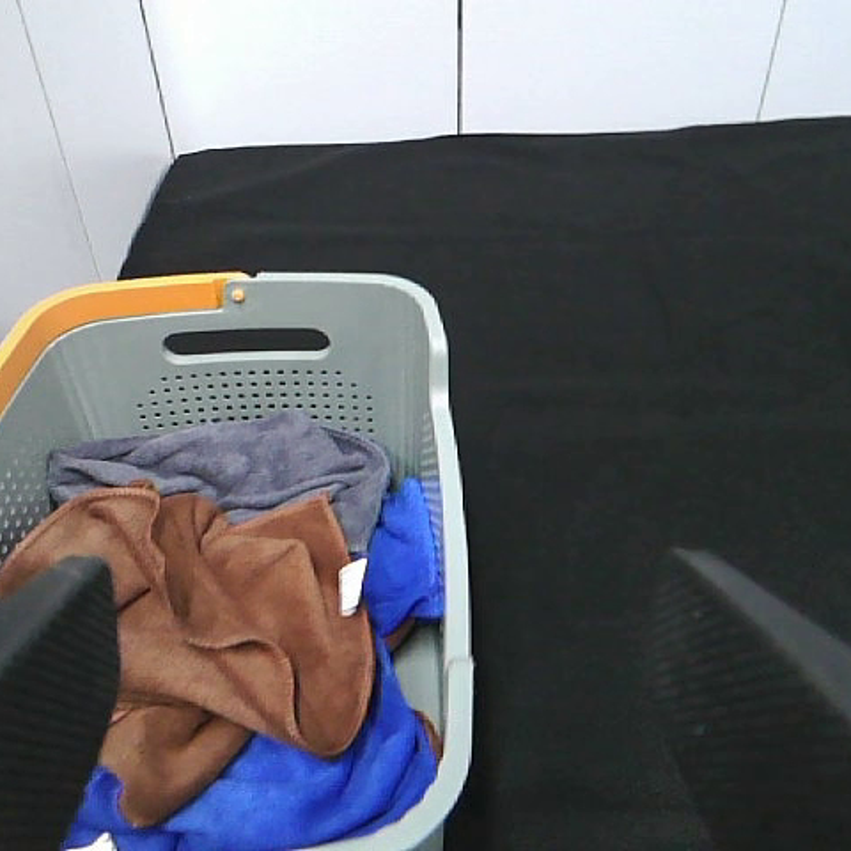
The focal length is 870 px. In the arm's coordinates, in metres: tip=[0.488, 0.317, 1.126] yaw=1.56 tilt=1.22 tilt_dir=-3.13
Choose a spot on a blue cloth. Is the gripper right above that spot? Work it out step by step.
Blue cloth: at (334, 773)
Going straight down, the gripper lands: below the image
Gap right in the image ≈ -0.039 m
Gap up in the image ≈ 0.134 m
Image right, in the arm's axes = (cos(yaw), sin(yaw)) = (cos(1.56), sin(1.56)) = (0.011, 1.000)
Image up, in the arm's axes = (-sin(yaw), cos(yaw)) = (-1.000, 0.011)
Move = gap right × image right + gap up × image up = -0.039 × (0.011, 1.000) + 0.134 × (-1.000, 0.011) = (-0.134, -0.038) m
New position = tip + move = (0.488, 0.317) + (-0.134, -0.038) = (0.354, 0.279) m
Distance to move = √((-0.134)² + (-0.038)²) = 0.139 m
Lined up (within 0.02 m)? 0.139 ≥ 0.02, so no
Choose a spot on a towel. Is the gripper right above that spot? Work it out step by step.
Towel: at (245, 621)
Going straight down, the gripper lands: below the image
Gap right in the image ≈ -0.088 m
Gap up in the image ≈ 0.206 m
Image right, in the arm's axes = (cos(yaw), sin(yaw)) = (cos(1.56), sin(1.56)) = (0.011, 1.000)
Image up, in the arm's axes = (-sin(yaw), cos(yaw)) = (-1.000, 0.011)
Move = gap right × image right + gap up × image up = -0.088 × (0.011, 1.000) + 0.206 × (-1.000, 0.011) = (-0.207, -0.086) m
New position = tip + move = (0.488, 0.317) + (-0.207, -0.086) = (0.281, 0.231) m
Distance to move = √((-0.207)² + (-0.086)²) = 0.224 m
Lined up (within 0.02 m)? 0.224 ≥ 0.02, so no
